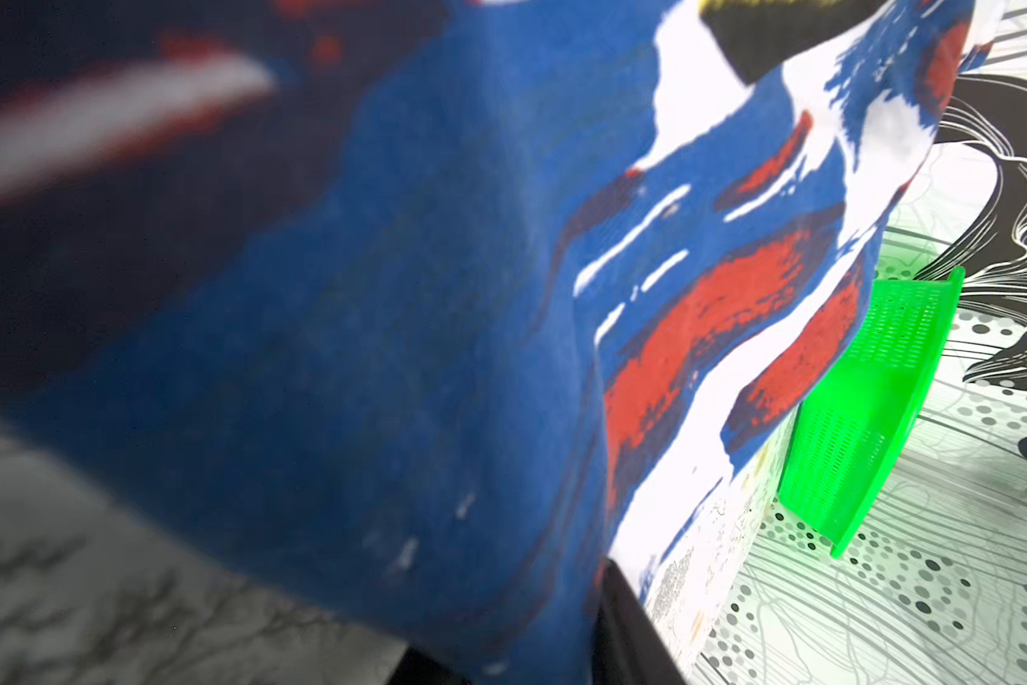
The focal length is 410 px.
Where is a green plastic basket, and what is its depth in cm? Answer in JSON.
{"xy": [860, 409], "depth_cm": 45.9}
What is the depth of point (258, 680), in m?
0.065
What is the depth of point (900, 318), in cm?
47.6
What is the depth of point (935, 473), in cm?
67.3
